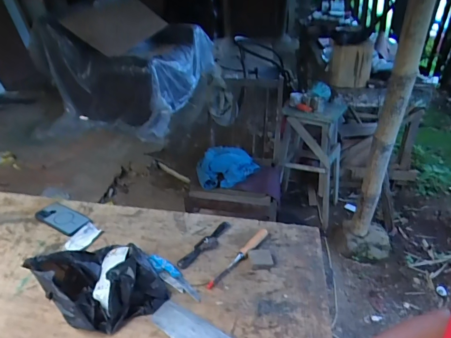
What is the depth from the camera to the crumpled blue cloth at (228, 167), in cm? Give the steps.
Edges: (196, 167), (259, 167)
True size across the line of sight ~ 32.2 cm
Apparent size = 259 - 196 = 63 px
Focal length ~ 350 px
Distance = focal length * true size / apparent size = 350 * 32.2 / 63 = 178.9 cm
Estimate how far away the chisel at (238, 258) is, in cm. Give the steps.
Edges: (207, 288), (267, 229)
True size across the line of sight ~ 21.4 cm
Apparent size = sqrt((267 - 207)**2 + (288 - 229)**2) = 84 px
Distance = focal length * true size / apparent size = 350 * 21.4 / 84 = 89.2 cm
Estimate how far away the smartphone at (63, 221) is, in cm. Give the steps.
Edges: (35, 215), (91, 221)
True size across the line of sight ~ 16.4 cm
Apparent size = sqrt((91 - 35)**2 + (221 - 215)**2) = 56 px
Distance = focal length * true size / apparent size = 350 * 16.4 / 56 = 102.5 cm
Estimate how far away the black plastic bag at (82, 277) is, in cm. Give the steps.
Edges: (22, 264), (169, 296)
True size across the line of sight ~ 33.6 cm
Apparent size = sqrt((169 - 22)**2 + (296 - 264)**2) = 150 px
Distance = focal length * true size / apparent size = 350 * 33.6 / 150 = 78.4 cm
